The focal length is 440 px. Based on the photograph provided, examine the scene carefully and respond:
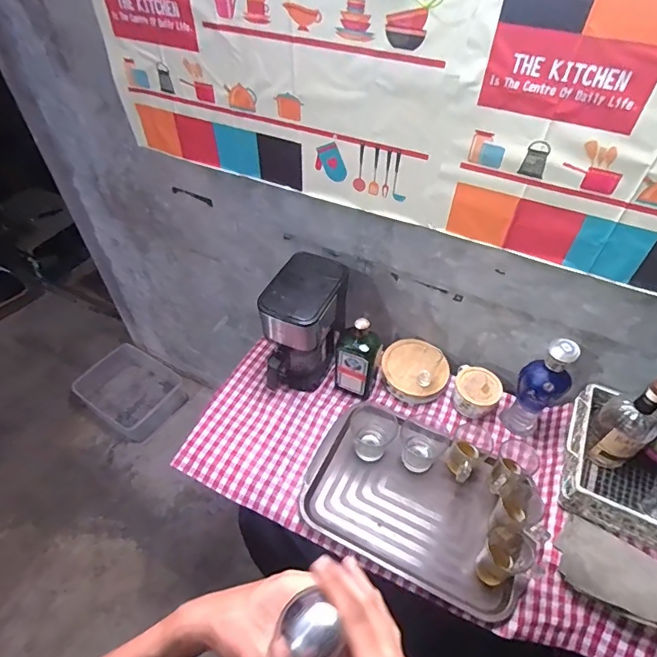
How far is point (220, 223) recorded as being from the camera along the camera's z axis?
1.101 m

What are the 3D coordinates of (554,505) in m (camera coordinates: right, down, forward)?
(0.419, 0.328, 0.816)

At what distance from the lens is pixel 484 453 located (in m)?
0.852

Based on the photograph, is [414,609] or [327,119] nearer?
[327,119]

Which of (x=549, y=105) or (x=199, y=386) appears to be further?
(x=199, y=386)

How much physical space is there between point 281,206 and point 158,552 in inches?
47.10

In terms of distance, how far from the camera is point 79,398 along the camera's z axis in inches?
65.64

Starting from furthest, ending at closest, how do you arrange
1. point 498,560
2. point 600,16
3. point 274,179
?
point 274,179 > point 498,560 > point 600,16

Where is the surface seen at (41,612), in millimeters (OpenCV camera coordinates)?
(-829, 820, 1273)

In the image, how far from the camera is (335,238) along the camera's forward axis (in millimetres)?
974

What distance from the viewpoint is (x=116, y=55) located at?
0.851 m

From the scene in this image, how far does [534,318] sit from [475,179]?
12.17 inches

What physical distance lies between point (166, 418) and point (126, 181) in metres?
0.898

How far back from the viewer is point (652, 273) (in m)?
0.709

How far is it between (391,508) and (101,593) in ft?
3.348

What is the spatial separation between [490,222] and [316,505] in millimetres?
618

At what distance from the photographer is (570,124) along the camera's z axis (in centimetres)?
62.7

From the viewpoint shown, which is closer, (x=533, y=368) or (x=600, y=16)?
(x=600, y=16)

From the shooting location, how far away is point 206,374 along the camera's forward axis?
5.572 feet

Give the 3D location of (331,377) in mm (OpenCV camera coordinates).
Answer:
(8, 113, 1025)

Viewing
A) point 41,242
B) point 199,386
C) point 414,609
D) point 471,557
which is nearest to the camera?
point 471,557

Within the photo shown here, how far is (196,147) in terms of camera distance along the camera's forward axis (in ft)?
3.170

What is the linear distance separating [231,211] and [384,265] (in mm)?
397
